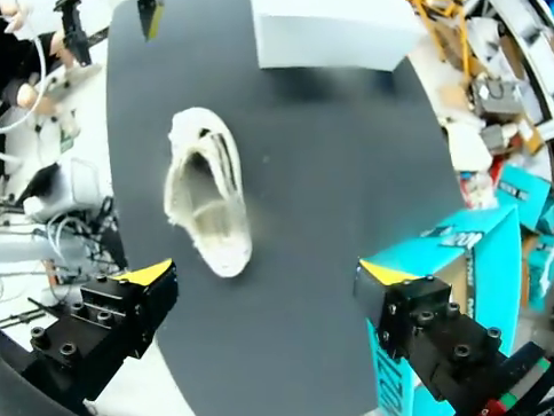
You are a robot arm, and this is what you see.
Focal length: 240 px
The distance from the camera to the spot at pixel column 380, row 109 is 0.416 m.
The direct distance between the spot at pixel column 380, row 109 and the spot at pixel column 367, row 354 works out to 0.482 m.
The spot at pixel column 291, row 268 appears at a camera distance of 0.390 m.
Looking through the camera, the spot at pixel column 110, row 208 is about 0.962 m away.
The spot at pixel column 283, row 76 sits 0.405 m from the camera.
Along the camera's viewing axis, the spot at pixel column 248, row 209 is 0.390 m out.
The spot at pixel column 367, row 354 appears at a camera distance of 0.390 m.
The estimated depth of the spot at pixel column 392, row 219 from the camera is 0.406 m.
